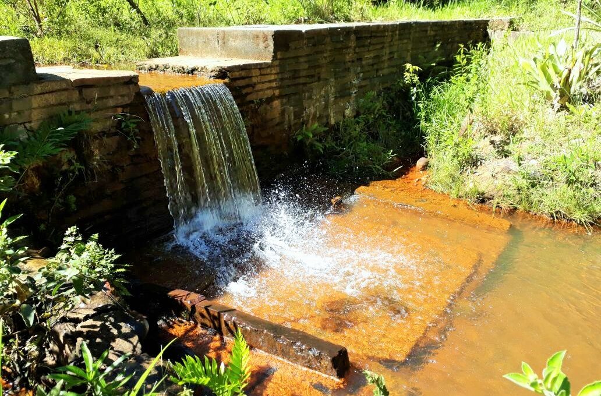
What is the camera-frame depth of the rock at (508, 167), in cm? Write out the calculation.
Edges: (498, 164), (518, 170)
Real size across the view ≈ 23.6 cm
Size in the image = √((518 − 498)² + (170 − 164)²) = 21 px
Focal length ≈ 470 px
Distance = focal length × real size / size in the image = 470 × 23.6 / 21 = 528.2 cm
